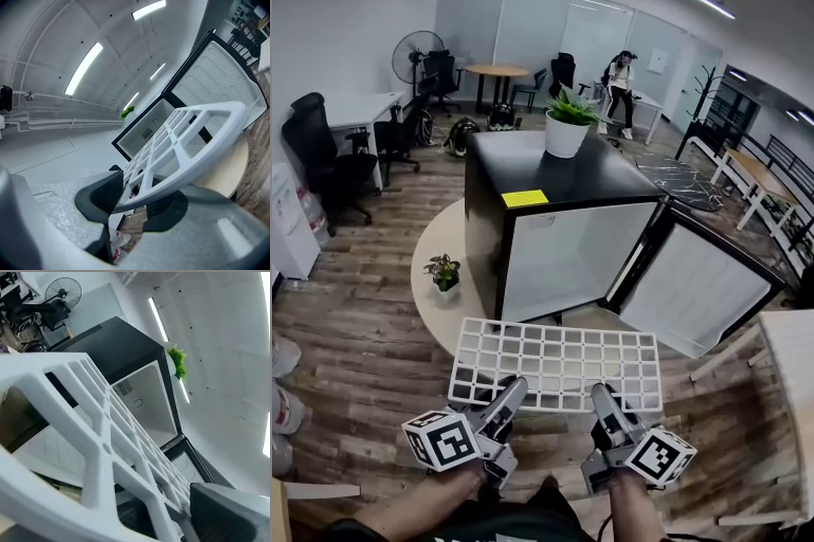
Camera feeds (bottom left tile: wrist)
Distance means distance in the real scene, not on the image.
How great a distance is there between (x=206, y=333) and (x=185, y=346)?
1.077m

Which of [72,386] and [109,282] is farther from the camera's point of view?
[109,282]

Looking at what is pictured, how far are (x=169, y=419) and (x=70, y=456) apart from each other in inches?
15.63

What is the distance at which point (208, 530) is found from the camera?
0.066 m

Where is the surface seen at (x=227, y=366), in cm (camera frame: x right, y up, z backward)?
(217.9, 102.9, -314.8)

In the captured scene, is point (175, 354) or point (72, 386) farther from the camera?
point (175, 354)

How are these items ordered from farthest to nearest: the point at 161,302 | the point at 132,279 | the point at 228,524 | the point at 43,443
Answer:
1. the point at 161,302
2. the point at 132,279
3. the point at 43,443
4. the point at 228,524

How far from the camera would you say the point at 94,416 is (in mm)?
94

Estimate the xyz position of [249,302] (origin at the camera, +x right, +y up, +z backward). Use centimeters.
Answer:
(179.4, 182.1, -178.5)

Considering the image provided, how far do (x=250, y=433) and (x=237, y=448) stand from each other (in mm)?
592

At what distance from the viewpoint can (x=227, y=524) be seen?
5.5 centimetres

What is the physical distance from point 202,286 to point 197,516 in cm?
377.4

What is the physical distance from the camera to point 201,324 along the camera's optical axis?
3.227 meters

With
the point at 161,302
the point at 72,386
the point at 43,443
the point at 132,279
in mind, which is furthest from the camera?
the point at 161,302

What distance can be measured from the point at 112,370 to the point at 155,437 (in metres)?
0.382

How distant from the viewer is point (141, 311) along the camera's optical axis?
14.095 feet

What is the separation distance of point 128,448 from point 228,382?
4.117 meters

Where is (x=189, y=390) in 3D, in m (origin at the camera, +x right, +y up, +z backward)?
(1.989, 0.630, -5.287)

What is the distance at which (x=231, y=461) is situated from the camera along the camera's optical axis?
3.313 m

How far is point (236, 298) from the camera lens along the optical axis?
1972mm

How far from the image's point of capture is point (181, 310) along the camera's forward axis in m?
3.552

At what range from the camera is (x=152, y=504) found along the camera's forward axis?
73mm

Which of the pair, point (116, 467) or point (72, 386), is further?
point (72, 386)
